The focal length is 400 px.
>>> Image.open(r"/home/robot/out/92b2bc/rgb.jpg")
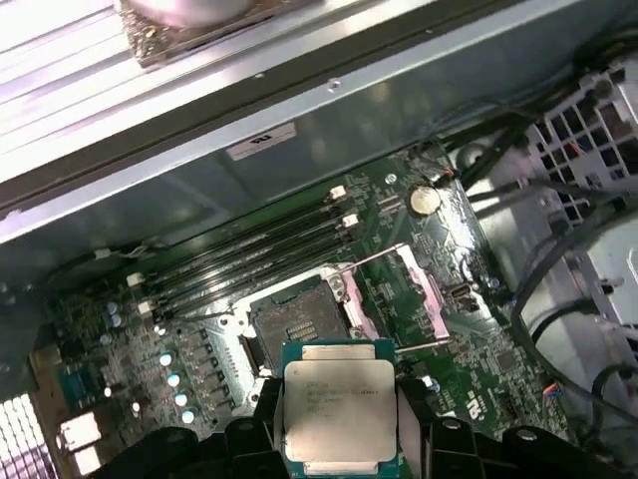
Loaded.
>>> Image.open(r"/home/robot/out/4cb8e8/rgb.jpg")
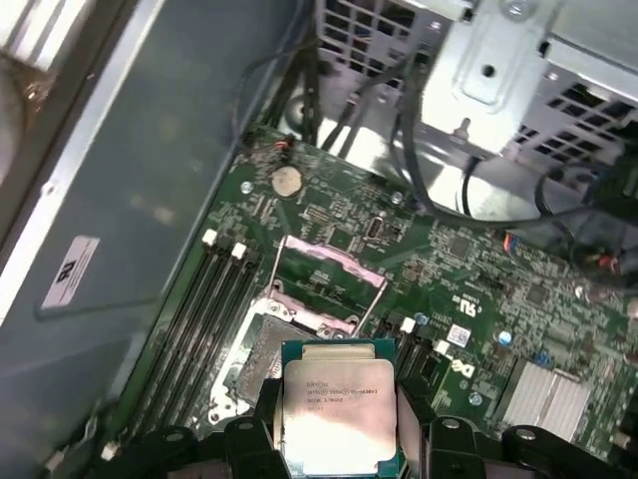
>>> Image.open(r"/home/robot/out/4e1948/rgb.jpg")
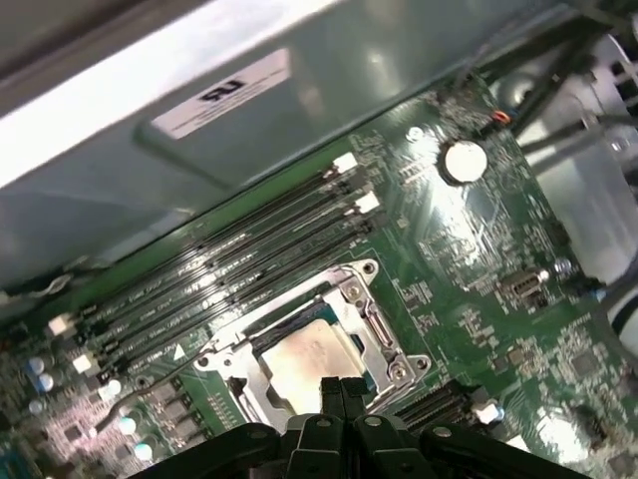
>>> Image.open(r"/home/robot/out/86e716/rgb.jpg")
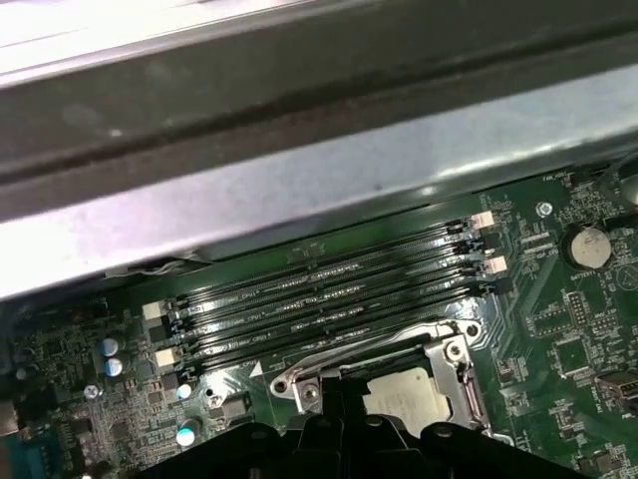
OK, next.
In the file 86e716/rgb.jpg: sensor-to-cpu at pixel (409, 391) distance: 17.7 cm.
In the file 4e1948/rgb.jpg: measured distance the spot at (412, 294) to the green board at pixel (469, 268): 3.2 cm.
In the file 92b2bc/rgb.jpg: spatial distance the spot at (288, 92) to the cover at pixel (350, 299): 16.3 cm.
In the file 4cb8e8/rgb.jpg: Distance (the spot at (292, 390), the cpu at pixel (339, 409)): 1.9 cm.
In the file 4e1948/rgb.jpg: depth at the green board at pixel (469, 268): 19.9 cm.
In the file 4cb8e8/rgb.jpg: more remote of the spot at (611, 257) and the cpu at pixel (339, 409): The spot at (611, 257).
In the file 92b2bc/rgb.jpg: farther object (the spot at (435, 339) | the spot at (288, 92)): The spot at (435, 339).
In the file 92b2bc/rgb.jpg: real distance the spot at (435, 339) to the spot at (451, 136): 14.9 cm.
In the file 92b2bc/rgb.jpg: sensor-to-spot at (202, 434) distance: 26.9 cm.
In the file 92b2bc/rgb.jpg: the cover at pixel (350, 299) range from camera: 26.5 cm.
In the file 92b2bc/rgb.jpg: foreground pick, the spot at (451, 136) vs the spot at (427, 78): The spot at (427, 78).
